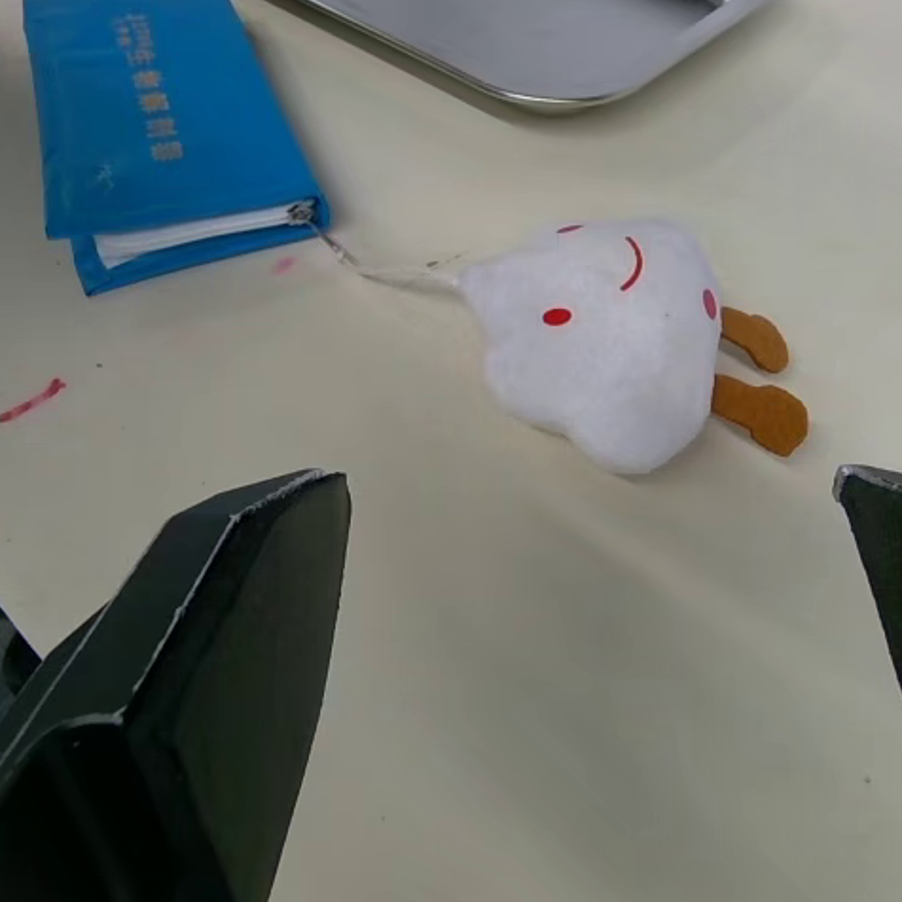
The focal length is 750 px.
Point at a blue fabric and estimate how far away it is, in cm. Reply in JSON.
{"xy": [165, 129], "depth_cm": 25.8}
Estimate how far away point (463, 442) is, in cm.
21.0
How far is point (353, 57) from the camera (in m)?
0.33
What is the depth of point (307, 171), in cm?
25.2
